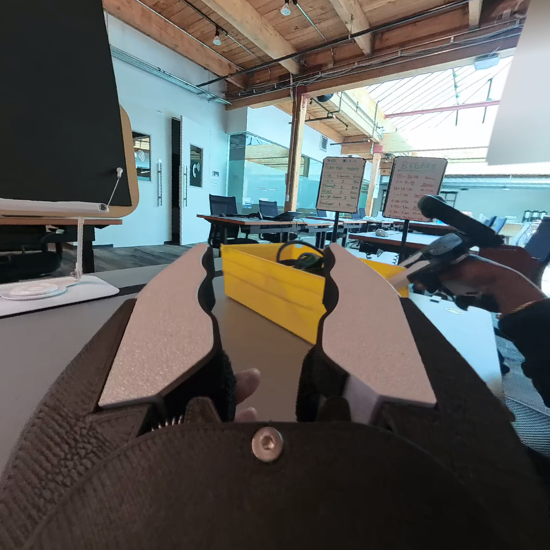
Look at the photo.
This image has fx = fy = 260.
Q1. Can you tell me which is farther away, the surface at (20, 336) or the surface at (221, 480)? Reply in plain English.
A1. Between the surface at (20, 336) and the surface at (221, 480), the more distant from the lens is the surface at (20, 336).

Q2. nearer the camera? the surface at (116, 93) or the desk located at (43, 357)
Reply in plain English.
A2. Of the surface at (116, 93) and the desk located at (43, 357), nearest the camera position is the desk located at (43, 357).

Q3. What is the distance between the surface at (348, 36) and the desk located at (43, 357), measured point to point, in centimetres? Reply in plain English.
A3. The distance separating the surface at (348, 36) and the desk located at (43, 357) is roughly 419.7 cm.

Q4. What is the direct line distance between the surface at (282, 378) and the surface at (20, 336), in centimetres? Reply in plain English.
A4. A string stretched from the surface at (282, 378) to the surface at (20, 336) would measure 33.5 cm.

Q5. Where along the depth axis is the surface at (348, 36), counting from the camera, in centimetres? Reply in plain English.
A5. The camera is separated from the surface at (348, 36) by 304.2 cm.

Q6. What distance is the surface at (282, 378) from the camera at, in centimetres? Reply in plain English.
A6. The distance between the lens and the surface at (282, 378) is 29.7 cm.

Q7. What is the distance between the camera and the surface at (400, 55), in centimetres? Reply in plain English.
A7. The surface at (400, 55) sits 348.4 cm from the camera.

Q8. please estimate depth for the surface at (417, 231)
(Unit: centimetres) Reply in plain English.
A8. The distance between the lens and the surface at (417, 231) is 256.6 cm.

